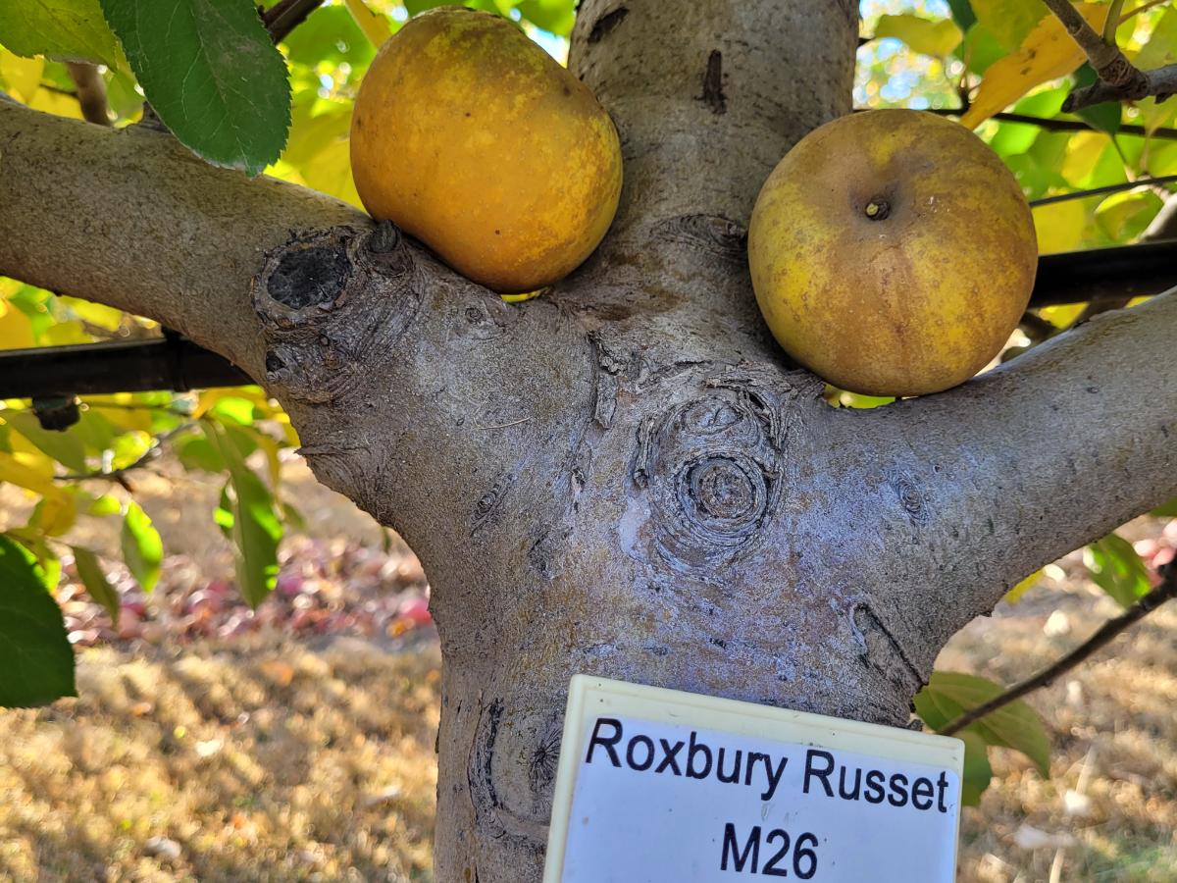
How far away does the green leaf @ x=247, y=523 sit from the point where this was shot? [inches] Looks like 24 inches.
